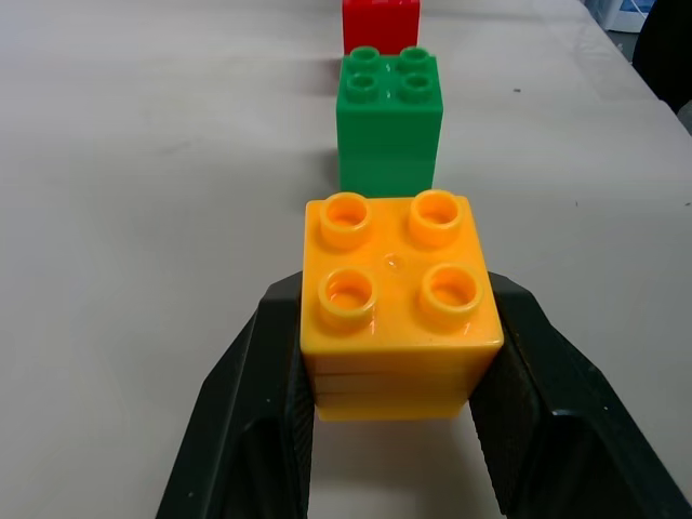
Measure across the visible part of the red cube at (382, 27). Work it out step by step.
True size ≈ 3.1 cm
Edges: (343, 27), (417, 27)
Apparent size = 417 - 343 = 74 px
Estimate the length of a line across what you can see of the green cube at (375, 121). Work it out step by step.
True size ≈ 3.0 cm
Edges: (337, 121), (440, 121)
Apparent size = 440 - 337 = 103 px
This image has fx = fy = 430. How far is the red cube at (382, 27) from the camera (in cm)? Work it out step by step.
Depth = focal length × true size / apparent size = 430 × 3.1 / 74 = 18.0 cm
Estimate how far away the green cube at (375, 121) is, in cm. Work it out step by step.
Depth = focal length × true size / apparent size = 430 × 3.0 / 103 = 12.5 cm
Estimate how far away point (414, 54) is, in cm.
13.9
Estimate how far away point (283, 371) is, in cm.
6.1
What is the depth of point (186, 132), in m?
0.175
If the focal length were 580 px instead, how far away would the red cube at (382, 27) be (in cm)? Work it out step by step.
Depth = focal length × true size / apparent size = 580 × 3.1 / 74 = 24.3 cm
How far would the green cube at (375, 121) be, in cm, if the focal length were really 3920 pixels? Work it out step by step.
Depth = focal length × true size / apparent size = 3920 × 3.0 / 103 = 114.2 cm
